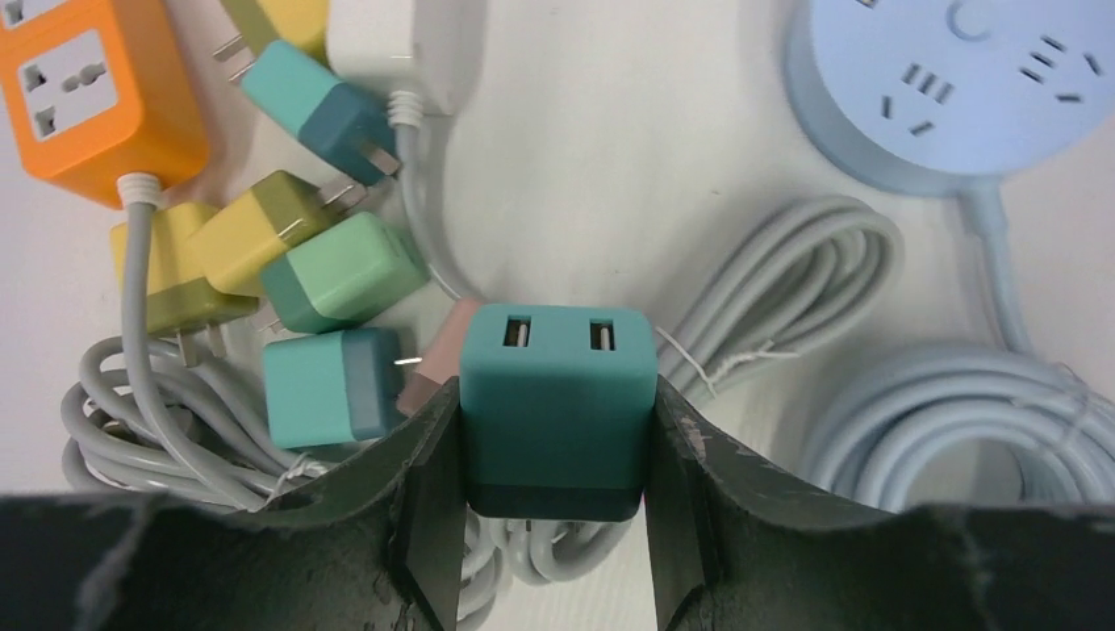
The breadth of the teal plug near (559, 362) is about 0.04 m.
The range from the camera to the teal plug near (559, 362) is 0.11 m.
